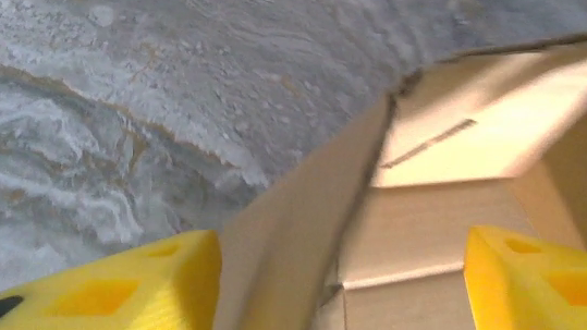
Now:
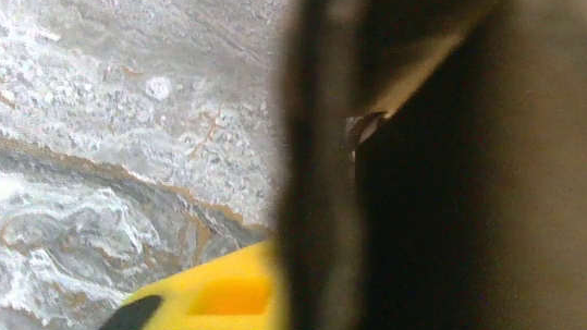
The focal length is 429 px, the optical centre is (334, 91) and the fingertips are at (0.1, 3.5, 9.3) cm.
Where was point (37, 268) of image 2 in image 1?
out of view
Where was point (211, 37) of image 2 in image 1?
out of view
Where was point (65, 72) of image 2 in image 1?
out of view
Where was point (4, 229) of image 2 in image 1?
out of view
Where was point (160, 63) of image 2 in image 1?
out of view
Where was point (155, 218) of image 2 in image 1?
[95, 129]
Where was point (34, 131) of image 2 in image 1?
out of view
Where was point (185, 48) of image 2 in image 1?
out of view
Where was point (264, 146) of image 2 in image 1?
[197, 79]
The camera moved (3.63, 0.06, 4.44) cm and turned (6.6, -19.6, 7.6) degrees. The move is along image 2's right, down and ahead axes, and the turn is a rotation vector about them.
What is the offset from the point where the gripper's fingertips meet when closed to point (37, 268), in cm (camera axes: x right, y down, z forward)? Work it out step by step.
Same point in image 1: out of view, so can't triangulate
Depth by eye ≈ 15.9 cm
Right of the camera ≈ -11.2 cm
Down from the camera ≈ 6.7 cm
Offset = (right, down, depth) - fingertips = (-11.2, 6.7, 15.9) - (0.1, 3.5, 9.3) = (-11.3, 3.2, 6.6) cm
Is that point where the fingertips would close? no
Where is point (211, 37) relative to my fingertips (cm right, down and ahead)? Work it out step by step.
Same point in image 1: out of view, so can't triangulate
Depth by eye ≈ 18.5 cm
Right of the camera = (x - centre x) × depth / focal length = (211 - 334) × 18.5 / 429 = -5.3 cm
Down from the camera = (y - centre y) × depth / focal length = (37 - 91) × 18.5 / 429 = -2.3 cm
Offset = (right, down, depth) - fingertips = (-5.3, -2.3, 18.5) - (0.1, 3.5, 9.3) = (-5.4, -5.8, 9.2) cm
Is that point where the fingertips would close? no
